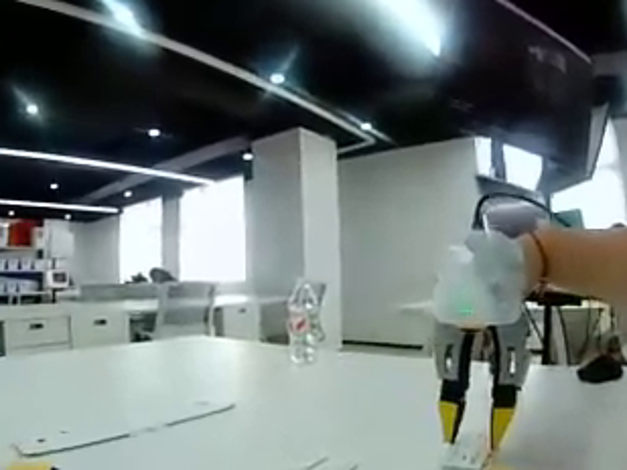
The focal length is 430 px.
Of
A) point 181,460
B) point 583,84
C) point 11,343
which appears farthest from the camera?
point 11,343

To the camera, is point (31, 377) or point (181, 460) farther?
point (31, 377)

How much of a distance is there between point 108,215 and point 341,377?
588.7 cm

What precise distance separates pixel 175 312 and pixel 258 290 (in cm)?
229.7

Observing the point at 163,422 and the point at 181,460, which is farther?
the point at 163,422

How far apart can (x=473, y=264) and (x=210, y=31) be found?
3192 millimetres

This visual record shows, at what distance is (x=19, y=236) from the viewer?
4.991 meters

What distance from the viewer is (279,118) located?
4.664 metres

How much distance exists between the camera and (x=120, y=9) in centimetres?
247.8

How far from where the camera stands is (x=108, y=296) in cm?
316.0

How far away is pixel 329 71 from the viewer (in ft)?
12.189

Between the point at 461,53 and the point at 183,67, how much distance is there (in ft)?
10.427

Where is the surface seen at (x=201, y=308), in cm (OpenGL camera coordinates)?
(-71.6, -47.5, -267.6)

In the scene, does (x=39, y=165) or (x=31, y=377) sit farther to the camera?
(x=39, y=165)

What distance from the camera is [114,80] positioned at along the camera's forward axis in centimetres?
339.3

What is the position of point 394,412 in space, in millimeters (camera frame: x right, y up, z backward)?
(110, -227, -519)

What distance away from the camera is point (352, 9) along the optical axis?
284.0cm

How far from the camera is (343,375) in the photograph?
74.0 centimetres

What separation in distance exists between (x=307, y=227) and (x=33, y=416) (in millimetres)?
4174

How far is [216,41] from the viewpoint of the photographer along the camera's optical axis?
310.0cm

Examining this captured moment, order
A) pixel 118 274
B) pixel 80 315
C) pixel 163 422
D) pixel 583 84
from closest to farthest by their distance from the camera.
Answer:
1. pixel 163 422
2. pixel 583 84
3. pixel 80 315
4. pixel 118 274

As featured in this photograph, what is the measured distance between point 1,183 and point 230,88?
12.364 feet

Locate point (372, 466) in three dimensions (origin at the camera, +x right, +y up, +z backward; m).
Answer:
(0.059, -0.210, -0.350)
